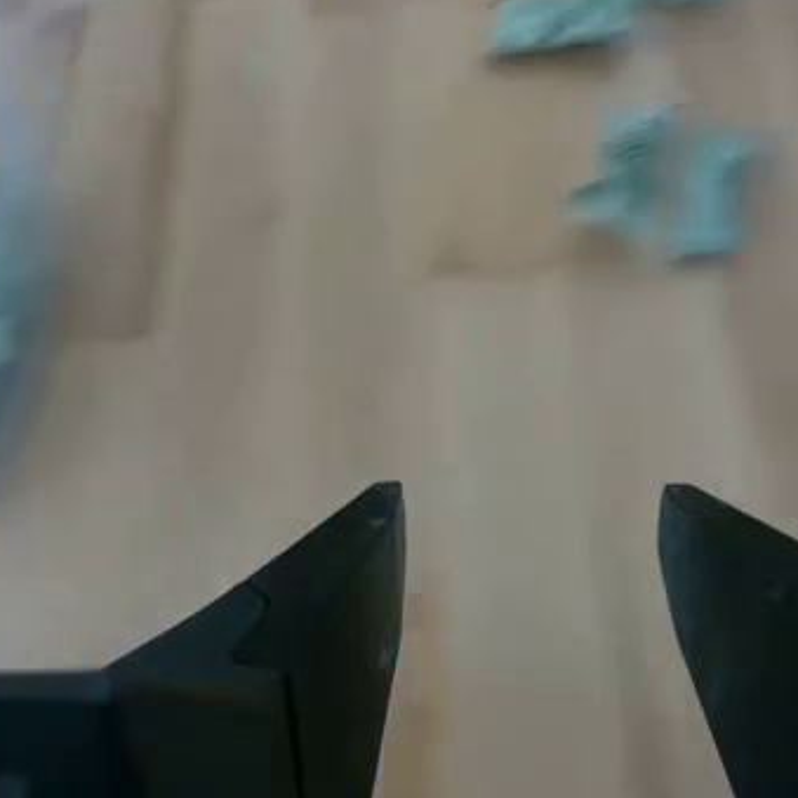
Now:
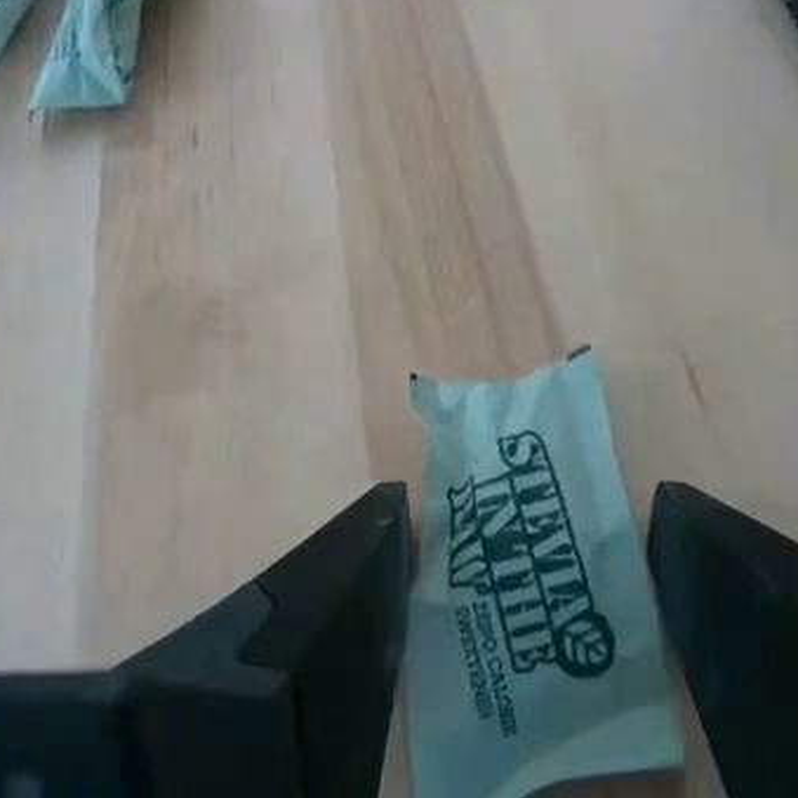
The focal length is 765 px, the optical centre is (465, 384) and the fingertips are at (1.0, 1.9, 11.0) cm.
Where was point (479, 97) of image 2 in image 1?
out of view
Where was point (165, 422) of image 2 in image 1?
[785, 465]
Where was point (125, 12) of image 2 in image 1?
[729, 194]
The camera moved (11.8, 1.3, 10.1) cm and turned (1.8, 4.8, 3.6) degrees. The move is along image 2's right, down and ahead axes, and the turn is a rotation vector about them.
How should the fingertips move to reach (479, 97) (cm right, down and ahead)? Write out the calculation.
Match in image 1: out of view, so can't triangulate
Depth ≈ 13.5 cm
Right of the camera = (x − centre x) × depth / focal length = (479 − 465) × 13.5 / 765 = 0.2 cm
Down from the camera = (y − centre y) × depth / focal length = (97 − 384) × 13.5 / 765 = -5.1 cm
Offset = (right, down, depth) − fingertips = (0.2, -5.1, 13.5) − (1.0, 1.9, 11.0) = (-0.8, -7.0, 2.5) cm
Is that point where the fingertips would close? no
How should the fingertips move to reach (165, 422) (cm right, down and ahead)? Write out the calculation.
Match in image 1: (785, 465)
Lens distortion: small
Without the rotation = (785, 465) rotated by (-1.8, -4.8, -3.6) degrees = (718, 469)
Shift in x = 718 − 165 = 553 px
Pixels from centre = 718 − 465 = 253 px
Depth = (focal length × move right − pixels from centre × move ahead) / shift = (765 × 11.8 − 253 × 10.1) / 553 = (9027 − 2555.3) / 553 = 6471.7 / 553 = 11.7 cm
Right of the camera = (x − centre x) × depth / focal length = (165 − 465) × 11.7 / 765 = -4.6 cm
Down from the camera = (y − centre y) × depth / focal length = (422 − 384) × 11.7 / 765 = 0.6 cm
Offset = (right, down, depth) − fingertips = (-4.6, 0.6, 11.7) − (1.0, 1.9, 11.0) = (-5.6, -1.3, 0.7) cm
Is that point where the fingertips would close? no
